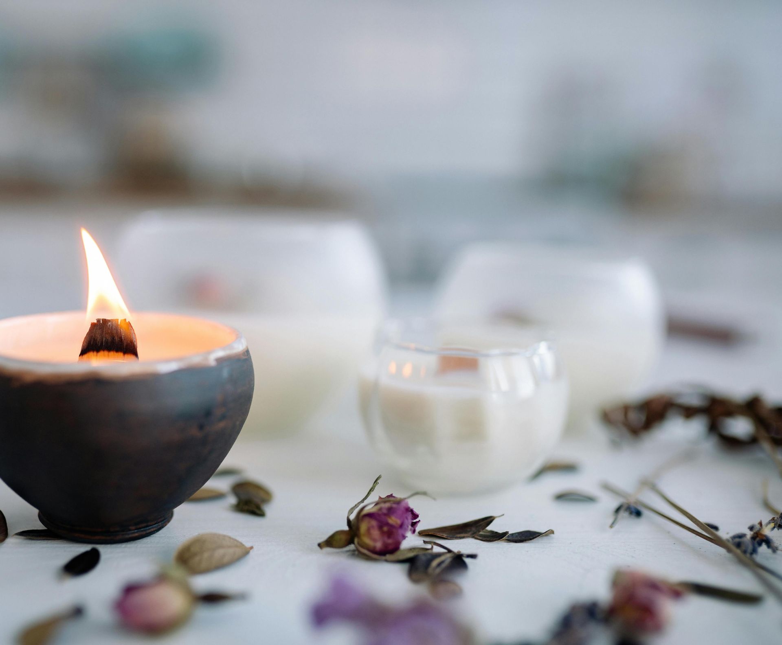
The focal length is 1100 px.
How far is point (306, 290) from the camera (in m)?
0.457
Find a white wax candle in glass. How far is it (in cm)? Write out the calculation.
Pixel: (463, 403)
Edge pixels: (360, 399), (566, 408)
Size in pixels = √((566 - 360)² + (408 - 399)²) = 206 px
Actual size ≈ 7.2 cm
Depth = focal length · actual size / size in pixels = 1100 · 7.2 / 206 = 38.4 cm
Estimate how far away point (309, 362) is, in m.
0.448
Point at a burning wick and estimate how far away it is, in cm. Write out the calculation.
Pixel: (104, 302)
Edge pixels: (82, 228), (115, 360)
Size in pixels = √((115 - 82)² + (360 - 228)²) = 136 px
Actual size ≈ 4.3 cm
Depth = focal length · actual size / size in pixels = 1100 · 4.3 / 136 = 34.8 cm
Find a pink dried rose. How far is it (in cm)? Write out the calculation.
Pixel: (376, 526)
Edge pixels: (321, 547), (414, 511)
Size in pixels = √((414 - 321)² + (547 - 511)²) = 100 px
Actual size ≈ 3.0 cm
Depth = focal length · actual size / size in pixels = 1100 · 3.0 / 100 = 33.0 cm
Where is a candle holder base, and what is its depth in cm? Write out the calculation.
Pixel: (107, 532)
Edge pixels: (43, 525), (170, 520)
Size in pixels = √((170 - 43)² + (525 - 520)²) = 127 px
Actual size ≈ 3.9 cm
Depth = focal length · actual size / size in pixels = 1100 · 3.9 / 127 = 33.8 cm
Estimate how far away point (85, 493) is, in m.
0.318
